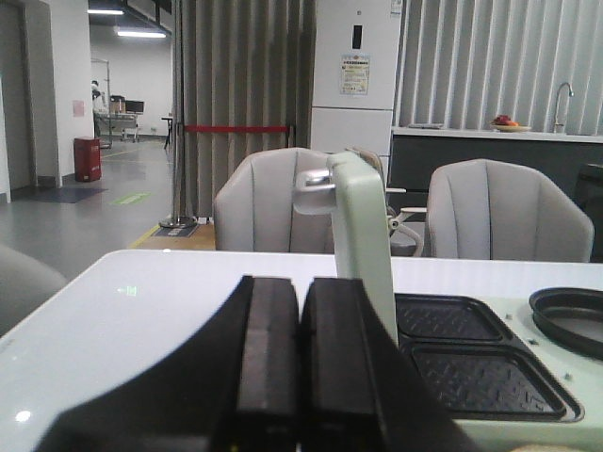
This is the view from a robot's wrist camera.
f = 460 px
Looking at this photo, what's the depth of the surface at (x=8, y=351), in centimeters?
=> Roughly 54.0 cm
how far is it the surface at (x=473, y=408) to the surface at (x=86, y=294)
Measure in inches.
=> Roughly 22.6 in
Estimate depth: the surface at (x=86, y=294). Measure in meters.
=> Roughly 0.710 m
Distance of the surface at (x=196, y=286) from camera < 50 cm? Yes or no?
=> No
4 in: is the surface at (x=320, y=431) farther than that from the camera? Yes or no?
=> No
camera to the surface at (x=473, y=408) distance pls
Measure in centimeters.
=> Roughly 38.0 cm
